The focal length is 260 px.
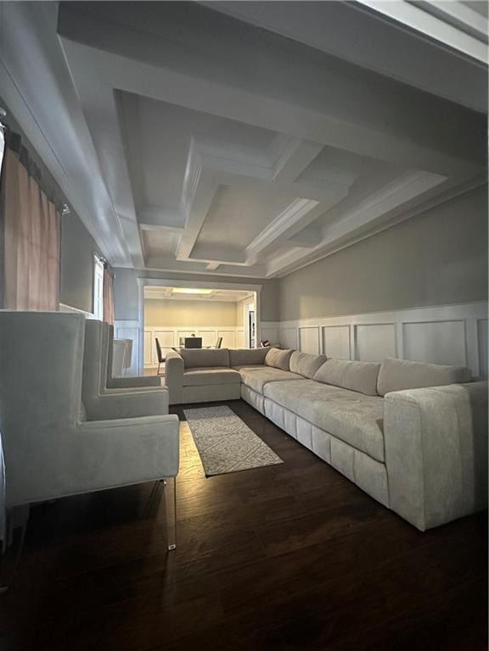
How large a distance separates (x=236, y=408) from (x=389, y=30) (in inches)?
143

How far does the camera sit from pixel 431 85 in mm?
1064

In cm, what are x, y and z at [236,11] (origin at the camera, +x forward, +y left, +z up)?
(89, 3, 106)

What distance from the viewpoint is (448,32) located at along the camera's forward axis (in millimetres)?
669

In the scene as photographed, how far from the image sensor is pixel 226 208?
3.12m

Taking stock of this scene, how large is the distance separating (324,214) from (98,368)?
2996 mm

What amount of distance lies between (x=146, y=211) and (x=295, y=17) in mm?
2685

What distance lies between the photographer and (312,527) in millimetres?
1404

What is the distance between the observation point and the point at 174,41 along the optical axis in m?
1.20

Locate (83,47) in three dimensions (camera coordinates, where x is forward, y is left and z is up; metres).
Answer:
(1.12, 0.68, 1.18)

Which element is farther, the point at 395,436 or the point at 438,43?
the point at 395,436

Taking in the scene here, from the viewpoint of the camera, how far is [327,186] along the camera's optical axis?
2.45 m

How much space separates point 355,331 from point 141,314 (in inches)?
155

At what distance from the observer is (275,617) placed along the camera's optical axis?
3.14 feet

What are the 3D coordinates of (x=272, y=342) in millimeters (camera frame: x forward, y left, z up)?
(6035, -634, -400)

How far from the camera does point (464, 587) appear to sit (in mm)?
1065

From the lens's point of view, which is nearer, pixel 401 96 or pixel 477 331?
pixel 401 96

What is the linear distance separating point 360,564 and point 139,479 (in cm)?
108

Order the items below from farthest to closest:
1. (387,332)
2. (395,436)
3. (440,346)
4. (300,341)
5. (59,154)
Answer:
(300,341) > (387,332) > (440,346) > (59,154) > (395,436)

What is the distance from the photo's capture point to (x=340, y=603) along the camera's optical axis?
3.30 feet

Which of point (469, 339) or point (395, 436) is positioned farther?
point (469, 339)

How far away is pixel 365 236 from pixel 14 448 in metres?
3.80

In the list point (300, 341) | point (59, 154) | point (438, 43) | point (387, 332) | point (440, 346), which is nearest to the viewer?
point (438, 43)
